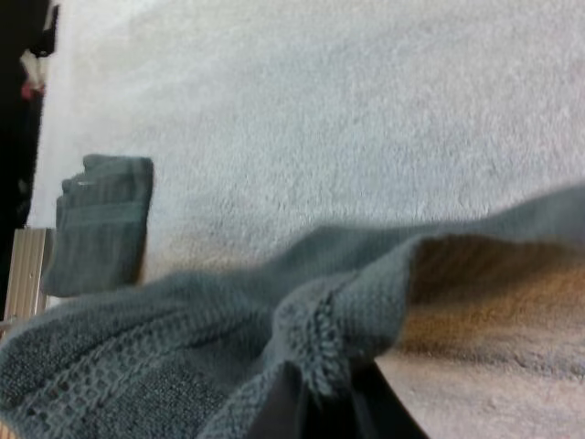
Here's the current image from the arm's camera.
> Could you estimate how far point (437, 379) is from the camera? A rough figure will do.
13 in
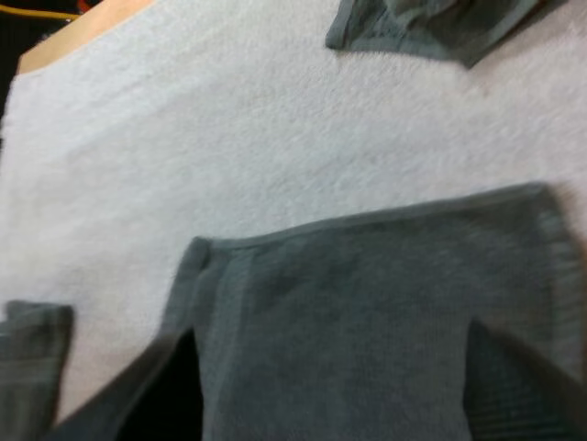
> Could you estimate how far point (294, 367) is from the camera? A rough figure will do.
14 in
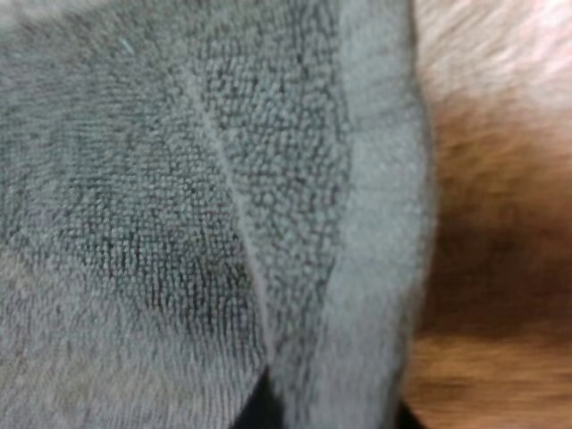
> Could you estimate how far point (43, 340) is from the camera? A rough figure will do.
7 in
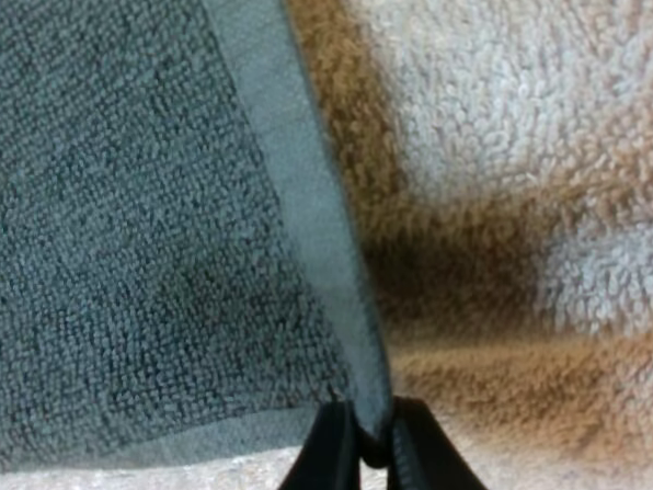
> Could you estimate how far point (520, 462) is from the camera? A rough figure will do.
6 in
